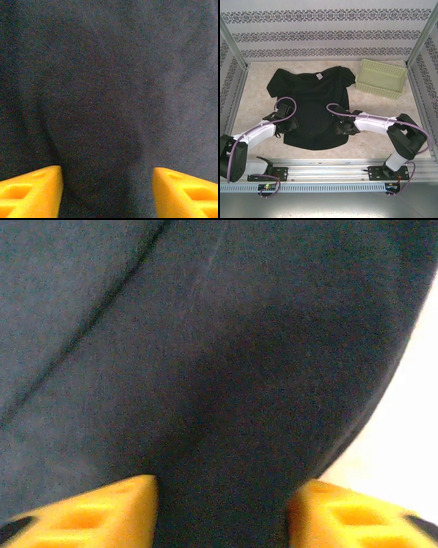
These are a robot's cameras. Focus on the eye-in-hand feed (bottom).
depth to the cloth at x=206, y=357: 0.085 m
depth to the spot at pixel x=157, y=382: 0.088 m
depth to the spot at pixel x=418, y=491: 0.093 m
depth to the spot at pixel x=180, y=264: 0.084 m
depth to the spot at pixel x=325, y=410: 0.074 m
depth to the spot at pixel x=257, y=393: 0.081 m
